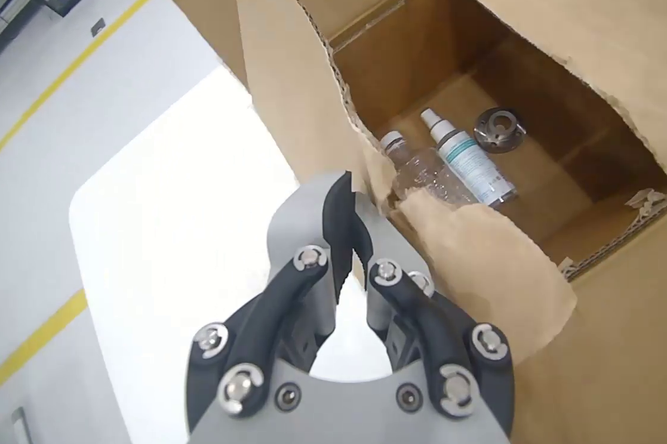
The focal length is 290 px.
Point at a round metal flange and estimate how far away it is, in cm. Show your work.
Location: (500, 130)
Edge pixels: (484, 112), (510, 151)
Apparent size = √((510 - 484)² + (151 - 112)²) = 47 px
Physical size ≈ 5.5 cm
Depth = focal length × physical size / apparent size = 290 × 5.5 / 47 = 33.9 cm
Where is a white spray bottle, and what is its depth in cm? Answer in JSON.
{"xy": [466, 160], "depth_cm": 30.5}
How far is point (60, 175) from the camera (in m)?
1.449
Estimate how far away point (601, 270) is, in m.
0.148
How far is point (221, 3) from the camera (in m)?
0.205
